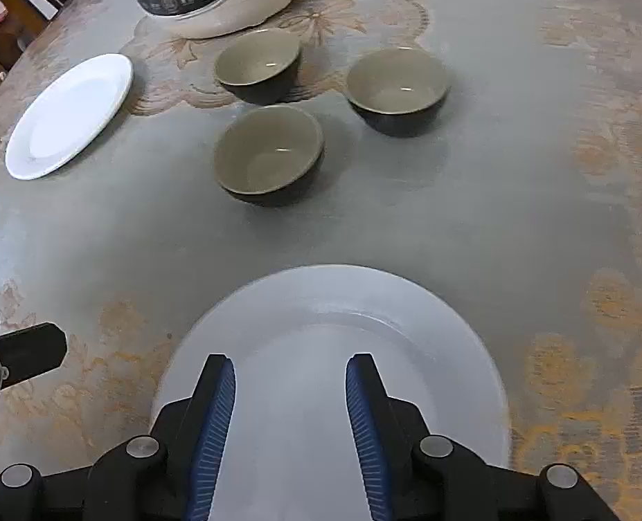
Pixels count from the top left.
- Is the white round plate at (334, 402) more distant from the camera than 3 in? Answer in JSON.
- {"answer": true}
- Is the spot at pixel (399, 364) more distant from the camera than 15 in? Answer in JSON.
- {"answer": false}
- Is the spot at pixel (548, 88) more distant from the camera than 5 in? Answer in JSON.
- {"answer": true}
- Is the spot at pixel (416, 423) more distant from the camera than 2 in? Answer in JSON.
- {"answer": true}
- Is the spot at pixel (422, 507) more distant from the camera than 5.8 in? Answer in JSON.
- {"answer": false}
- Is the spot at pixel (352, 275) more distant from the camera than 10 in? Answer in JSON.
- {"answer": false}
